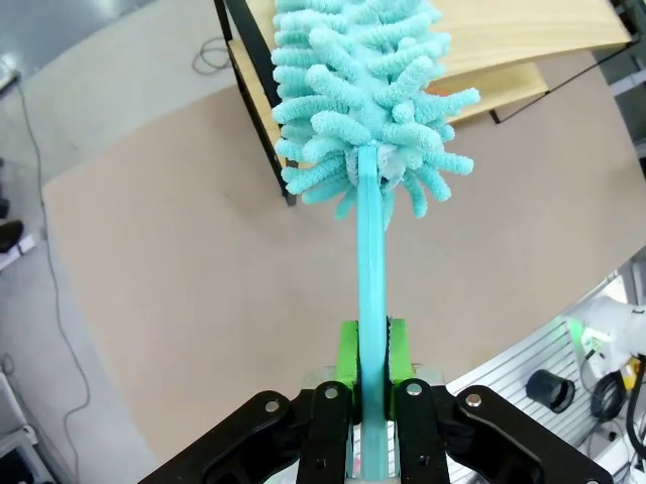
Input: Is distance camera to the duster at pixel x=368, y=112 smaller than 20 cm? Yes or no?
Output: Yes.
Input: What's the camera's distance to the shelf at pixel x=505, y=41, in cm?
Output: Approx. 23 cm.
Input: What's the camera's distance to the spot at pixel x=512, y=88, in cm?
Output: Approx. 42 cm.
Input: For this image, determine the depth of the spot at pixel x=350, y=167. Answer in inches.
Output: Approx. 5 in.
